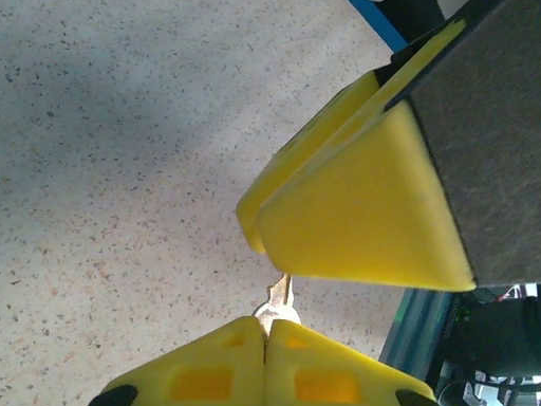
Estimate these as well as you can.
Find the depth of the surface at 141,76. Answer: 11.7 inches.
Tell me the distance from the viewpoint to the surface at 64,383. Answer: The depth is 8.2 inches.
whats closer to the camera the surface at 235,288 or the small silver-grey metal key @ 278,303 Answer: the small silver-grey metal key @ 278,303
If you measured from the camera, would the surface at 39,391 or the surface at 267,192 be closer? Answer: That would be the surface at 267,192.
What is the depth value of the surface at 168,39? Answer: 12.7 inches or so.
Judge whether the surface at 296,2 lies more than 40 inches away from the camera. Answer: No
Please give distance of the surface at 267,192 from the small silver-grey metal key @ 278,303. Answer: ~1.2 inches
